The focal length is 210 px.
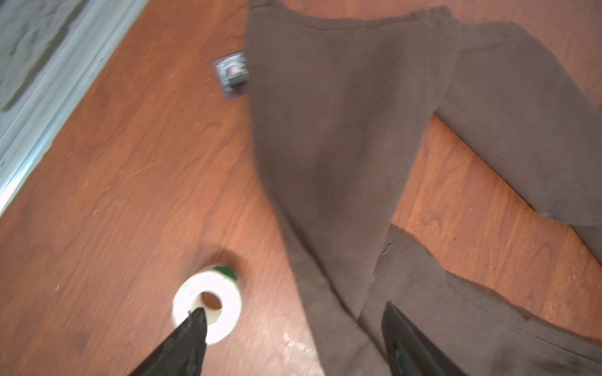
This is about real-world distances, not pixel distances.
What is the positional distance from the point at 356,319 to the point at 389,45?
10.86 inches

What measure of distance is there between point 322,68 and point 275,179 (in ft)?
0.403

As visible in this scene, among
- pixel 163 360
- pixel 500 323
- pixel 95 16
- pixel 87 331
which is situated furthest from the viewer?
pixel 95 16

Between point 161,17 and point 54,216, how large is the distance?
0.674ft

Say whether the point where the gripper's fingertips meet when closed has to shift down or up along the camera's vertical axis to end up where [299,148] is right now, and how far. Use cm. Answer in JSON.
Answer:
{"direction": "up", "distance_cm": 9.2}

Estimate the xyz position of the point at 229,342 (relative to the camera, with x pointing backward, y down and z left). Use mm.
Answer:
(-195, 131, 63)

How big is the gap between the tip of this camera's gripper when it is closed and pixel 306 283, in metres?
0.113

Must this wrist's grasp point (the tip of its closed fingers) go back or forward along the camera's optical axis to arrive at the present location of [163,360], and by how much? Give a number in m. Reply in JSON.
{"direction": "back", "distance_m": 0.032}

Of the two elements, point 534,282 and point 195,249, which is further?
point 534,282

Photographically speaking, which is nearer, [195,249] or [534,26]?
[195,249]

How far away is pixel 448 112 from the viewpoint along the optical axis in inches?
9.32

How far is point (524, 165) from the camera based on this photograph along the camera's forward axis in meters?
0.241

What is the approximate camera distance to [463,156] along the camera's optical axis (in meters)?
0.236

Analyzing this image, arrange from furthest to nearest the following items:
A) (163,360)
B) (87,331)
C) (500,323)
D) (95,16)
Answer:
(95,16)
(500,323)
(87,331)
(163,360)

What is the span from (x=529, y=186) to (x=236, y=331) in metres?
0.348

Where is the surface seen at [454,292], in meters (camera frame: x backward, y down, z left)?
(-0.218, 0.098, -0.163)

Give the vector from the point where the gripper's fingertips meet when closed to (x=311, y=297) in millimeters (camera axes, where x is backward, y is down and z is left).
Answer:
(-108, 46, -13)

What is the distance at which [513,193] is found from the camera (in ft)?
0.787

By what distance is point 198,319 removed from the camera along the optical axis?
83 millimetres

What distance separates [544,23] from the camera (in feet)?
0.864

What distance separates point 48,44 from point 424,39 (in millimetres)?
407

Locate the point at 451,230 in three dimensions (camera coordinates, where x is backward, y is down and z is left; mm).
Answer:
(-228, 39, -168)

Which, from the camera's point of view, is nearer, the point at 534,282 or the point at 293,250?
the point at 293,250

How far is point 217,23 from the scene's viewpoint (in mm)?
219

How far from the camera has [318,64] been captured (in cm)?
22.5

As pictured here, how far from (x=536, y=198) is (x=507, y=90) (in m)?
0.123

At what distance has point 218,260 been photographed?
200 mm
